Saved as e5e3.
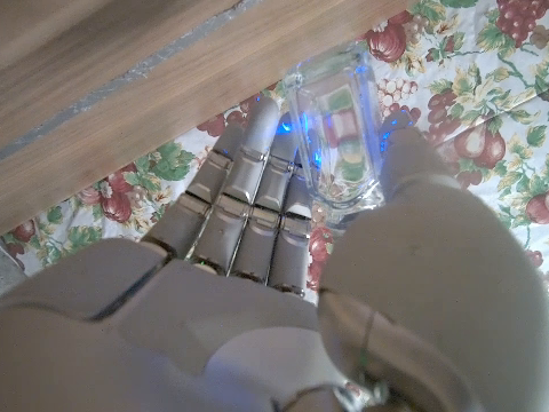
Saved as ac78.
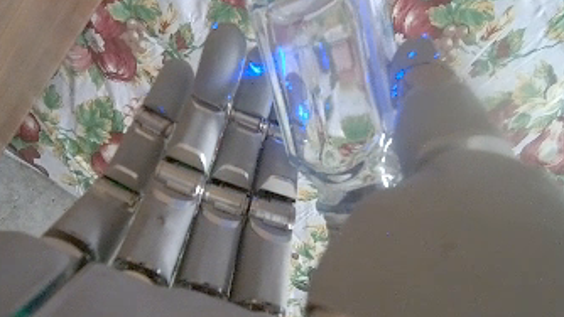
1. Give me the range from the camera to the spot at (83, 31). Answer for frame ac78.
About 532 millimetres.
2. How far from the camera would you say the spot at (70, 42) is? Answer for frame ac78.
About 516 millimetres.
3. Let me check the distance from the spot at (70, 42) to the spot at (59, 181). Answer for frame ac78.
About 261 millimetres.
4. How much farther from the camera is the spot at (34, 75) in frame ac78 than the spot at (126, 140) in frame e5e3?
109 millimetres.
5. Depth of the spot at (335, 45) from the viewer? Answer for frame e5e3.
About 429 millimetres.
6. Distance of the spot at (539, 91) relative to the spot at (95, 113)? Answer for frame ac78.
About 637 millimetres.
